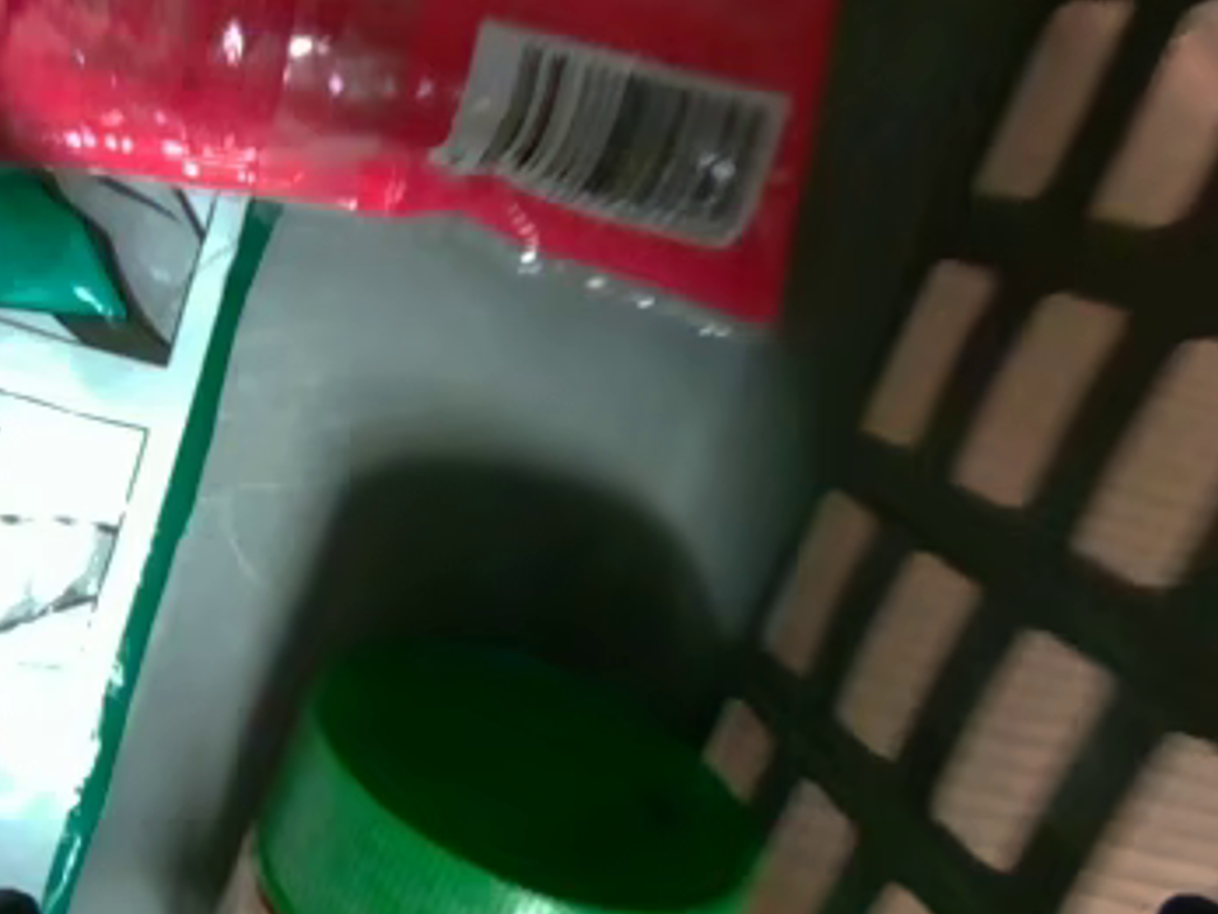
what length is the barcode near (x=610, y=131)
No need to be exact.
It's about 4 cm long.

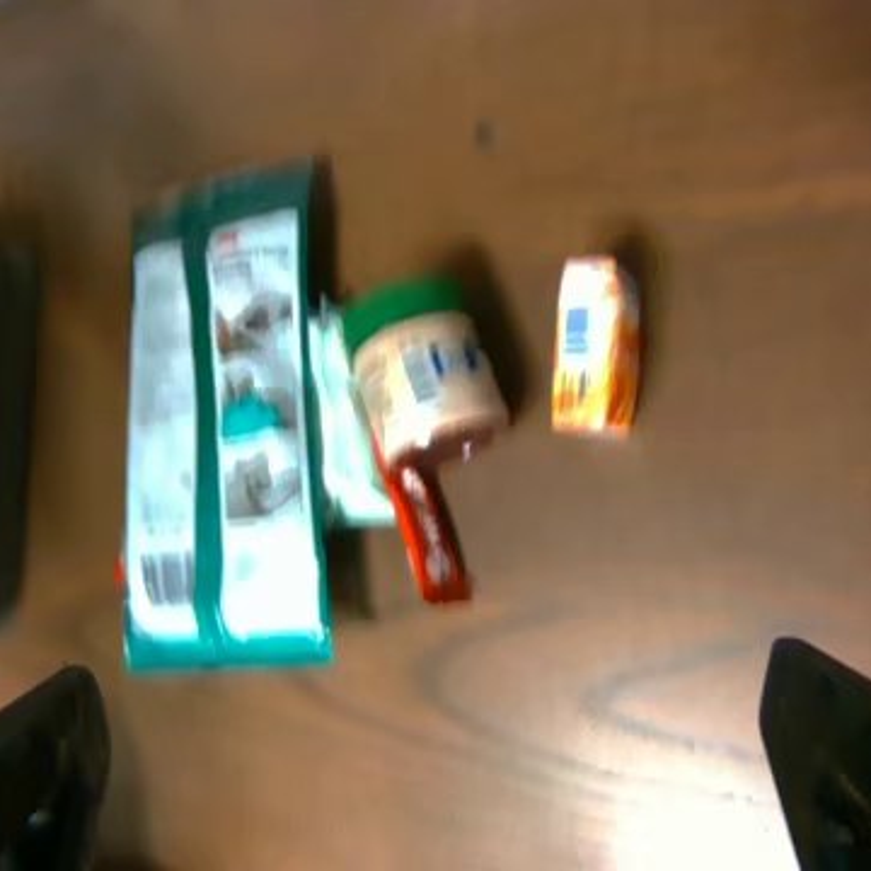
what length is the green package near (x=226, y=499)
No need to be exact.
It's about 29 cm long.

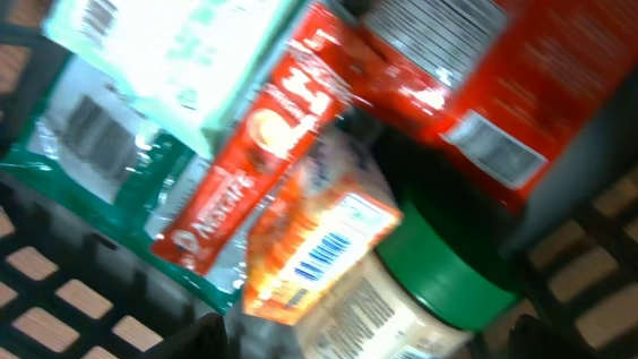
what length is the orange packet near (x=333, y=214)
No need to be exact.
It's about 8 cm long.

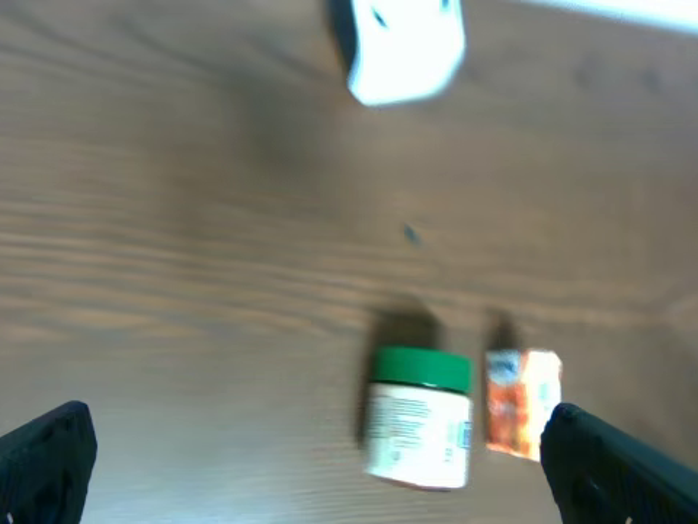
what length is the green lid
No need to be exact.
It's about 6 cm long.

